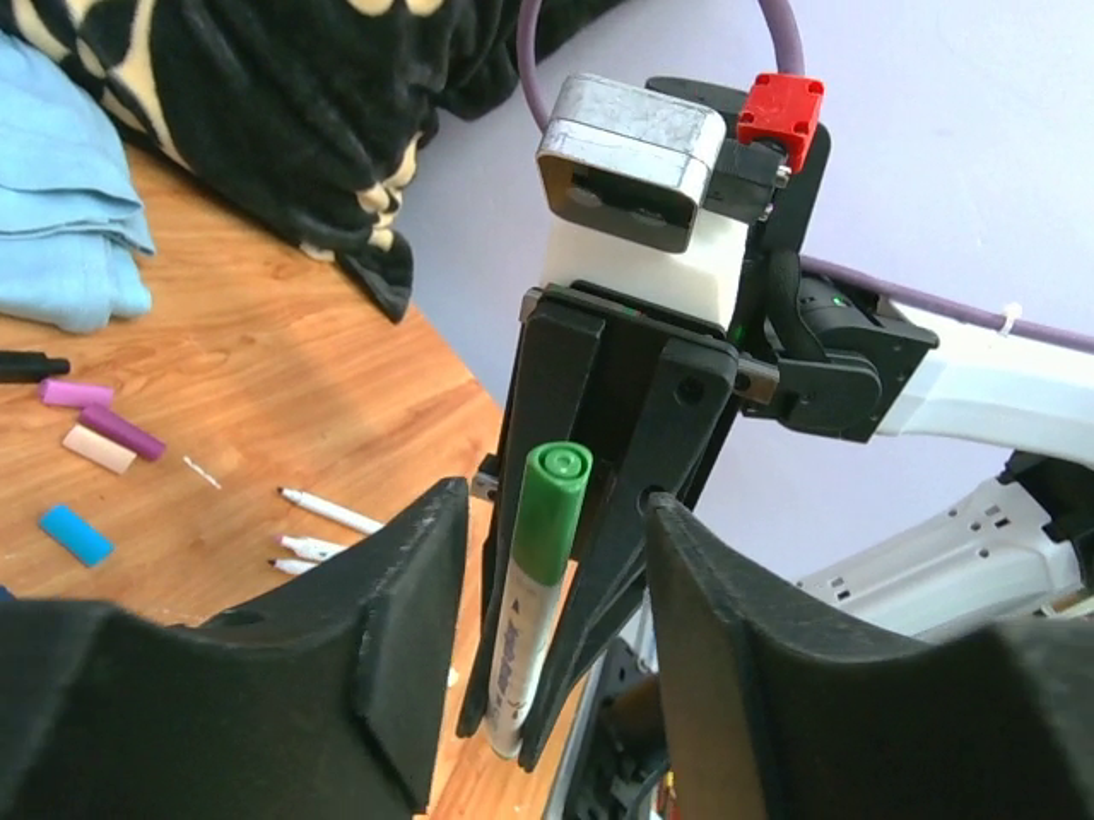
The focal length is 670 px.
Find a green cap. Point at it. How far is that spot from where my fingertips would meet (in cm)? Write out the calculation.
Where the fingertips would meet: pixel (554, 499), depth ≈ 14.9 cm
Green cap: pixel (559, 465), depth ≈ 12.0 cm
Forward = object depth − fingertip depth = 12.0 − 14.9 = -2.9 cm
Right of the fingertips ≈ 0.1 cm
Down from the fingertips ≈ -1.0 cm
Distance = √(forward² + right² + down²) = √((-2.9)² + 0.1² + (-1.0)²) = 3.1 cm
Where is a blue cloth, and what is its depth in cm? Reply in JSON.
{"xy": [74, 226], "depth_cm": 36.8}
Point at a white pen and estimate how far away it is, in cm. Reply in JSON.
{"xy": [317, 504], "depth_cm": 42.3}
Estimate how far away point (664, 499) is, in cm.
13.4
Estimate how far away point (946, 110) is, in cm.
60.9
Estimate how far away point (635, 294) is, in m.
0.197
